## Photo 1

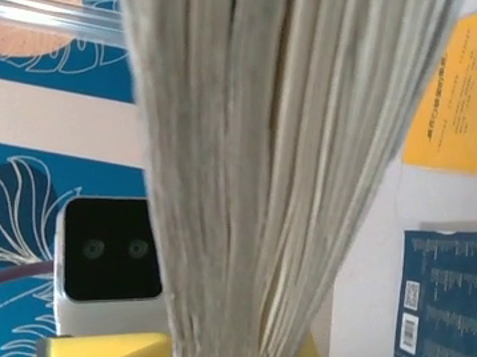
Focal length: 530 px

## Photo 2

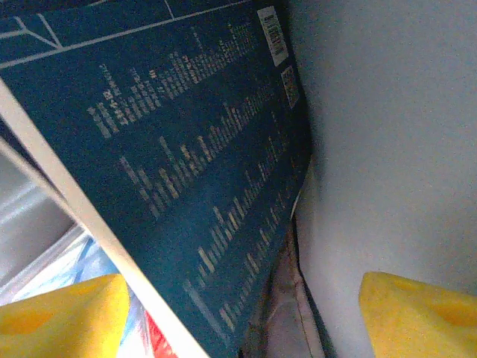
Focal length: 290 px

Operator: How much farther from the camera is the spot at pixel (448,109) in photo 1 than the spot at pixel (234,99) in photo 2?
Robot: 0.347 m
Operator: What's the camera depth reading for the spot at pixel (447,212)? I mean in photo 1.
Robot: 0.485 m
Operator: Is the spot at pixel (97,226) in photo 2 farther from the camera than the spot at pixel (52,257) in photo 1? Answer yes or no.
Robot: no
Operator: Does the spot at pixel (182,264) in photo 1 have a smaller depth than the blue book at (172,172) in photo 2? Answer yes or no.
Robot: yes
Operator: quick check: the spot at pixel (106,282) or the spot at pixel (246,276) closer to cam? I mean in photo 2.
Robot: the spot at pixel (106,282)
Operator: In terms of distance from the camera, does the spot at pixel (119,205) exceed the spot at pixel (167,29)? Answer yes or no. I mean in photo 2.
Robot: no
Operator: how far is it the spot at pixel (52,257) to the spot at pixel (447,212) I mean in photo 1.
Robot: 0.535 m
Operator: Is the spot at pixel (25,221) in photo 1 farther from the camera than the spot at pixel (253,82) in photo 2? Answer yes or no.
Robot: yes
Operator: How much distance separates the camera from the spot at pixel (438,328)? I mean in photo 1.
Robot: 0.449 m
